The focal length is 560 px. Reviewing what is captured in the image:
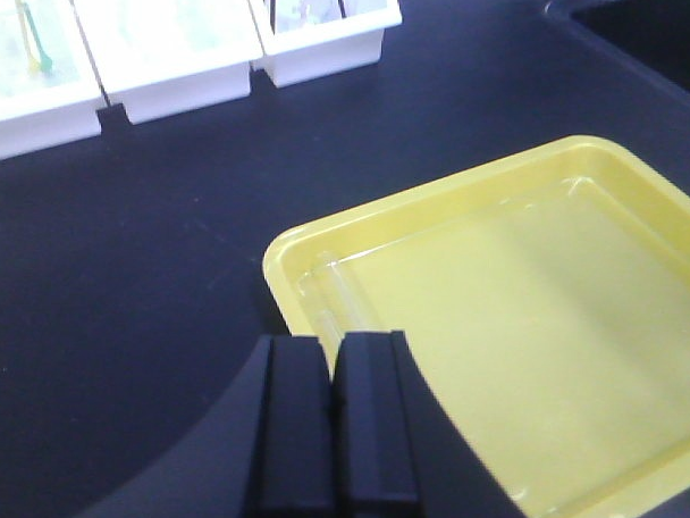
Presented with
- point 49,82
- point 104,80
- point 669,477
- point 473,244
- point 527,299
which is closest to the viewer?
point 669,477

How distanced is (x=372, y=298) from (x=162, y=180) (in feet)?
0.77

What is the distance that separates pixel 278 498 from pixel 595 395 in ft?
1.15

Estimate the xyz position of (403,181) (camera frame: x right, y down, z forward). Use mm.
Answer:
(54, -72, 515)

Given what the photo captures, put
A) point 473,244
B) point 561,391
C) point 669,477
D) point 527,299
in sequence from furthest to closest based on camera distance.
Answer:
point 473,244, point 527,299, point 561,391, point 669,477

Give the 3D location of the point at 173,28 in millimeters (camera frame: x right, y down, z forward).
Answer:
(-166, -222, 529)

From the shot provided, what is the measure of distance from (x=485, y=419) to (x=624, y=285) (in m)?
0.16

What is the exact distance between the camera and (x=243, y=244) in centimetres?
46.3

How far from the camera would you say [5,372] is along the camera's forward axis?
1.272 ft

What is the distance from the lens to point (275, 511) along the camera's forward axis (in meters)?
0.07

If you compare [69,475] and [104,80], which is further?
[104,80]

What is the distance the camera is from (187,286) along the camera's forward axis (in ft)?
1.43

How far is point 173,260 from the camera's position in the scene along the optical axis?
45.2cm

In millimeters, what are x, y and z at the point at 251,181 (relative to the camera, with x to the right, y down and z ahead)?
(-87, -72, 515)

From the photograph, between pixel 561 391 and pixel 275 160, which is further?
pixel 275 160

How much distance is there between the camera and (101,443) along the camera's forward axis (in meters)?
0.36

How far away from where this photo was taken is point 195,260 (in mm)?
452

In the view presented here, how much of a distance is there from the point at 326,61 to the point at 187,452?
1.930ft

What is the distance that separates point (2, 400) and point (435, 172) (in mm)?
388

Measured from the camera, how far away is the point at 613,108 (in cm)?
58.8

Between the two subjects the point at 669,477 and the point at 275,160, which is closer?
the point at 669,477

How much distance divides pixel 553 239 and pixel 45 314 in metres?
0.40

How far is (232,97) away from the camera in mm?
597
